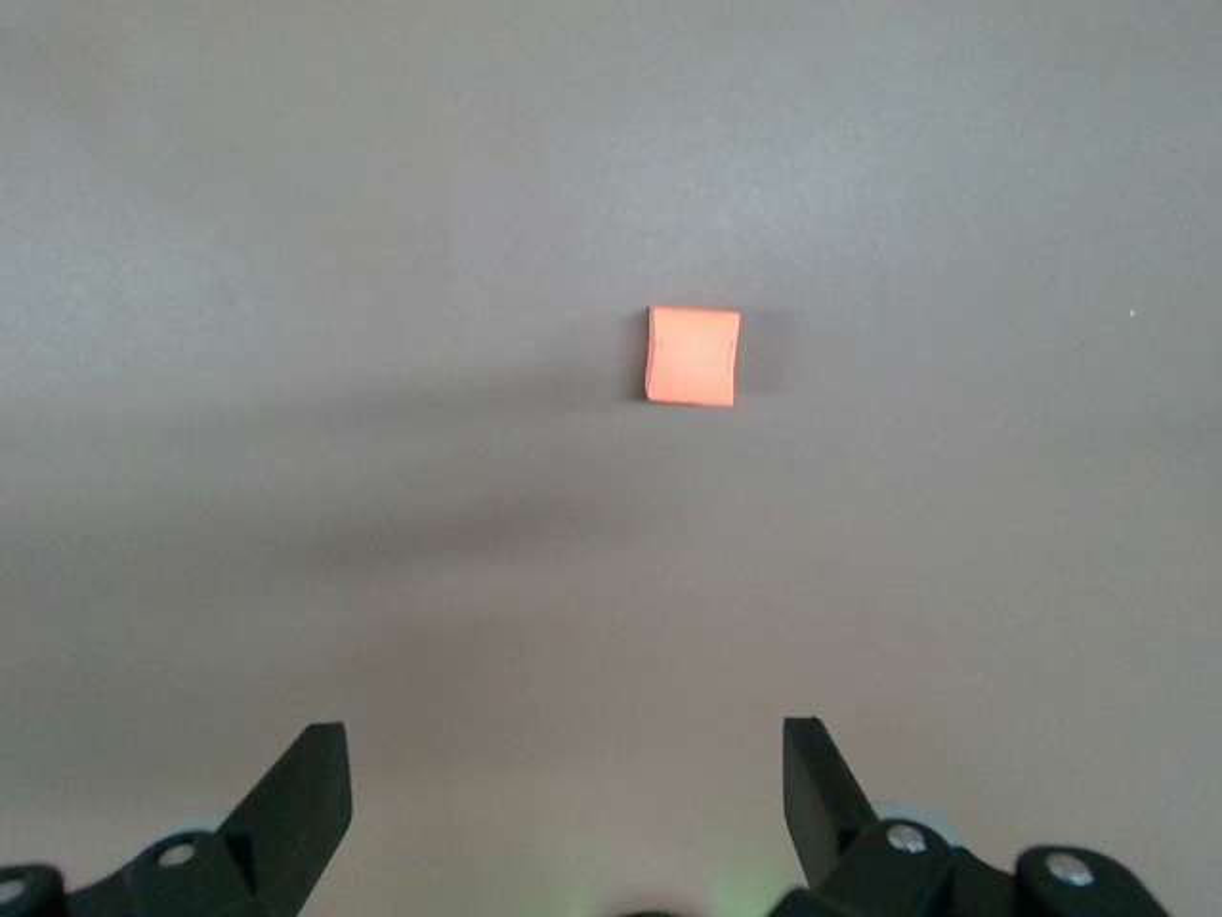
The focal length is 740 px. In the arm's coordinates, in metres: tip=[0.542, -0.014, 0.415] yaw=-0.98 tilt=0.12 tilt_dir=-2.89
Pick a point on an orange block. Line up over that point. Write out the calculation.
Orange block: at (692, 356)
Where the gripper would land: (618, 414)
Error right in the picture ≈ 0.053 m
Error up in the picture ≈ 0.049 m
Picture right, in the arm's axes = (cos(yaw), sin(yaw)) = (cos(-0.98), sin(-0.98)) = (0.557, -0.830)
Picture up, in the arm's axes = (-sin(yaw), cos(yaw)) = (0.830, 0.557)
Move = error right · picture right + error up · picture up = 0.053 · (0.557, -0.830) + 0.049 · (0.830, 0.557) = (0.070, -0.017) m
New position = tip + move = (0.542, -0.014) + (0.070, -0.017) = (0.612, -0.031) m
Distance to move = √(0.070² + (-0.017)²) = 0.072 m
Lined up before moving (within 0.02 m)? 0.072 ≥ 0.02, so no
